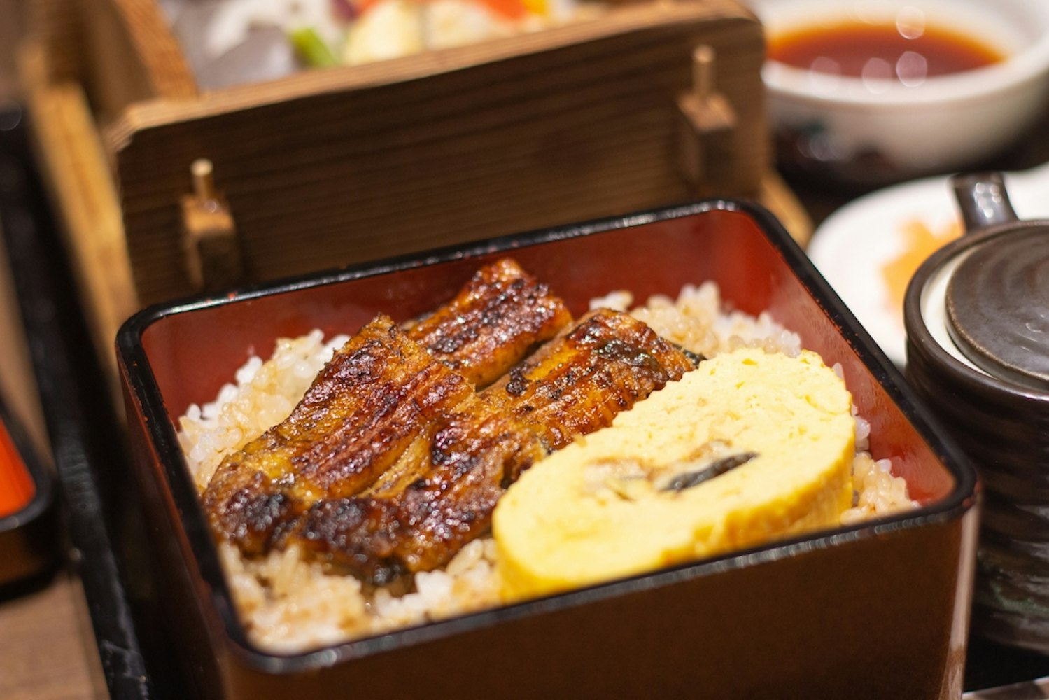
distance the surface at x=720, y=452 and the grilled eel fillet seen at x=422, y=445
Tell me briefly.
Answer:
roughly 0.054 m
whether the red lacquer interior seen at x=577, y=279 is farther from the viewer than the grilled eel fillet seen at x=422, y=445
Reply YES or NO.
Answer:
YES.
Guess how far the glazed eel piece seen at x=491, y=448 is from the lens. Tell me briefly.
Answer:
The glazed eel piece seen at x=491, y=448 sits about 0.309 m away.
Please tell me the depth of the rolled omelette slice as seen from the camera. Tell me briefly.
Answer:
Approximately 0.296 m.
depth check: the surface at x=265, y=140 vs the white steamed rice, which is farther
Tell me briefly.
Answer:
That's the surface at x=265, y=140.
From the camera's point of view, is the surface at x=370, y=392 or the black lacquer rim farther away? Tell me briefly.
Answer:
The surface at x=370, y=392 is farther.
